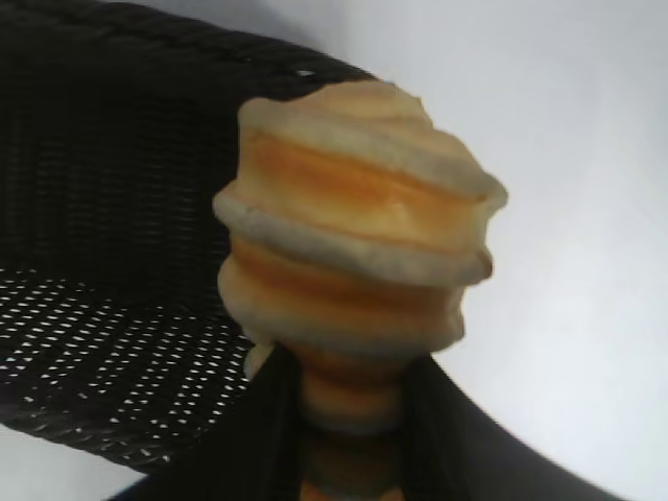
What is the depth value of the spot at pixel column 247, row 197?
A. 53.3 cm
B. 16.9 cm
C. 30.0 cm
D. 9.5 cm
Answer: D. 9.5 cm
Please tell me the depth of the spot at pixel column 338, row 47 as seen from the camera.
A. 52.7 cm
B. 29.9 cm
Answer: B. 29.9 cm
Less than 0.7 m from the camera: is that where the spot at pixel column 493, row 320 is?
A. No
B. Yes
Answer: B. Yes
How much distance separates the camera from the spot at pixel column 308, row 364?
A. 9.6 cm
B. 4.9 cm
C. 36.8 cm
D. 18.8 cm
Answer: A. 9.6 cm
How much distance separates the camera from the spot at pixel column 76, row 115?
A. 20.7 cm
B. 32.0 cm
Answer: B. 32.0 cm
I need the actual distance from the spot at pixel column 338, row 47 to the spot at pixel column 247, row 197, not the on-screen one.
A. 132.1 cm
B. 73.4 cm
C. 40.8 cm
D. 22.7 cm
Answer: D. 22.7 cm
